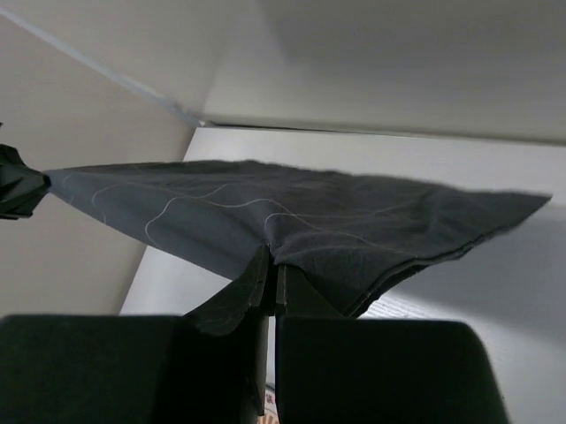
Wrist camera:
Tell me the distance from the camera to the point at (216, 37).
Estimated at 431 mm.
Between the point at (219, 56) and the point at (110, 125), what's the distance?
Looks like 455 mm.
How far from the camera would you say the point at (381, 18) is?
It's roughly 301 mm from the lens.
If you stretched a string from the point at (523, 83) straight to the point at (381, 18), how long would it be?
Just about 147 mm.
